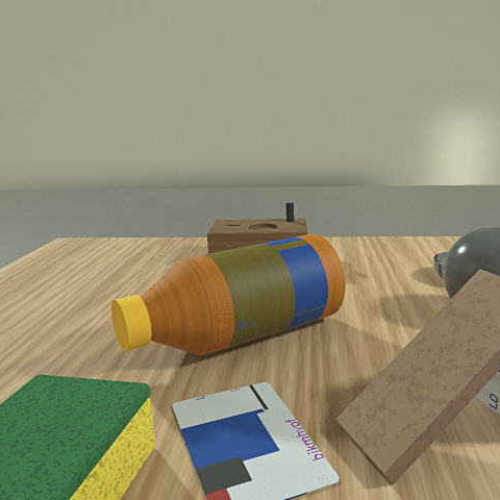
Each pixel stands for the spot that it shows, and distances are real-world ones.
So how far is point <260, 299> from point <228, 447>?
Around 3.8 in.
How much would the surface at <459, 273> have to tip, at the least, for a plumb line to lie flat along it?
Around 11°.
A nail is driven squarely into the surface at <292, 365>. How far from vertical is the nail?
Around 0°.
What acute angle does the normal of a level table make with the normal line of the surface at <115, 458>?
Around 89°.
